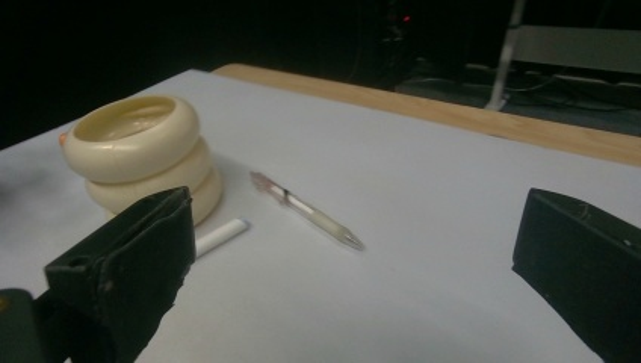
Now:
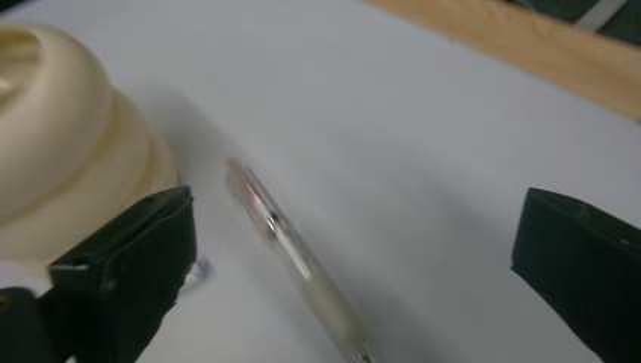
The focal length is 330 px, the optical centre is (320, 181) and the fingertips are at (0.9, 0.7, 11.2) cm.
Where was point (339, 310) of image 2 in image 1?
[331, 222]
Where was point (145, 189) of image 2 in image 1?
[201, 191]
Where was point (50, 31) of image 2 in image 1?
[182, 101]
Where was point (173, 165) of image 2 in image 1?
[220, 182]
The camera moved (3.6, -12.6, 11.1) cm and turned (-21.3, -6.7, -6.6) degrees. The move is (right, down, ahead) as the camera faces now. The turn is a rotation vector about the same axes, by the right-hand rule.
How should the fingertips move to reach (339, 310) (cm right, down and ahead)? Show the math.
In image 1: (331, 222)
Lens distortion: small
Corrected for the turn = (331, 222) rotated by (21.3, 6.7, 6.6) degrees = (373, 101)
Shift in y = 101 - 310 = -209 px
Pixels from centre = 101 - 181 = -80 px
Depth = (focal length · move down - pixels from centre · move ahead) / shift = (330 · (-12.6) - (-80) · 11.1) / (-209) = (-4158 - (-888)) / (-209) = -3270 / (-209) = 15.6 cm
Right of the camera = (x - centre x) · depth / focal length = (339 - 320) · 15.6 / 330 = 0.9 cm
Down from the camera = (y - centre y) · depth / focal length = (310 - 181) · 15.6 / 330 = 6.1 cm
From the fingertips = (right, down, depth) - fingertips = (0.9, 6.1, 15.6) - (0.9, 0.7, 11.2) = (0.0, 5.4, 4.4) cm
Would the fingertips close on that exact spot? no
